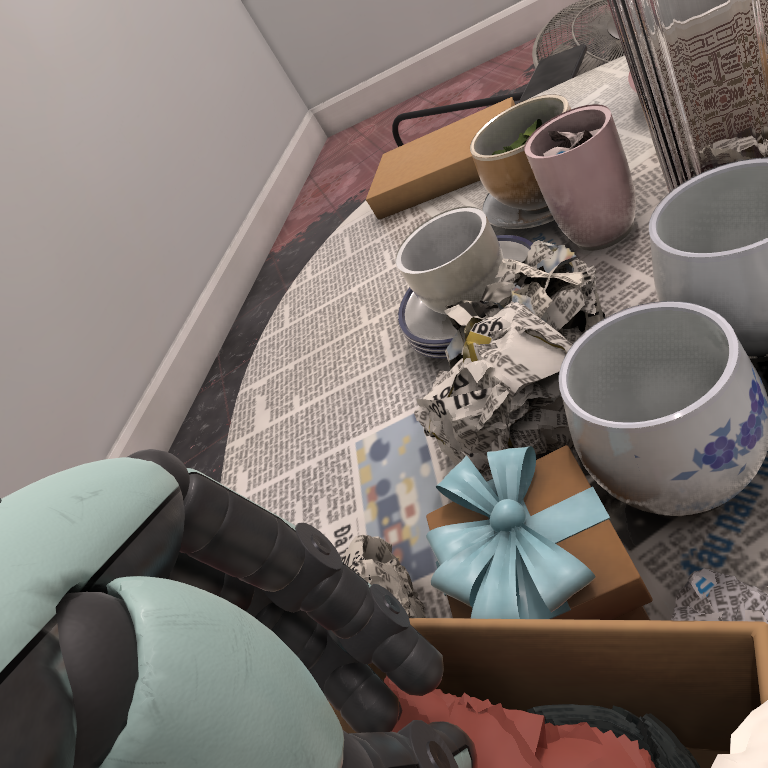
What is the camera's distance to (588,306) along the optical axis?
307 millimetres

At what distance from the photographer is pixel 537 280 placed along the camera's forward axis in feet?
1.087

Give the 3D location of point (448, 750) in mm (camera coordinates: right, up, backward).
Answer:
(11, -65, -119)

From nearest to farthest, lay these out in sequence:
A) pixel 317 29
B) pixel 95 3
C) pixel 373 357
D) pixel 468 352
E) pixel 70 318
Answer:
pixel 468 352 → pixel 373 357 → pixel 70 318 → pixel 95 3 → pixel 317 29

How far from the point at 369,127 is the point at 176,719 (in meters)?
2.119

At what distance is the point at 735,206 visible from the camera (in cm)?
28.4

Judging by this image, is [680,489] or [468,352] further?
[468,352]

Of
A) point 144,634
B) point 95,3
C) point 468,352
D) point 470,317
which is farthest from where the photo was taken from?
point 95,3

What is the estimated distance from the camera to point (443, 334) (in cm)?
38.5

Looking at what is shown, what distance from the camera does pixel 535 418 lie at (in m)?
0.284

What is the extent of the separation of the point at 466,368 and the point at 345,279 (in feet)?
0.839

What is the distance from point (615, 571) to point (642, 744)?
0.047m

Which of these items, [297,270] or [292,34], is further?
[292,34]

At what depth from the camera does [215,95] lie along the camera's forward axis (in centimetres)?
171.9

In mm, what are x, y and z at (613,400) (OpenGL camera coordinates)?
(94, -7, -275)

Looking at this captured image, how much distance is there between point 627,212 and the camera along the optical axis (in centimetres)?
37.4

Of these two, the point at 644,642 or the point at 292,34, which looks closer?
the point at 644,642

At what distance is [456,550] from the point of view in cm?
22.6

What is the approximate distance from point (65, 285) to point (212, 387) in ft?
1.123

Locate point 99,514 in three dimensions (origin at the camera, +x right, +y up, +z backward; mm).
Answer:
(-37, -17, -86)

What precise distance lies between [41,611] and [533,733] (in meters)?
0.116

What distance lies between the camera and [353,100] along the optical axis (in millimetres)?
2061

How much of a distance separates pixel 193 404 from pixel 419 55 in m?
1.234
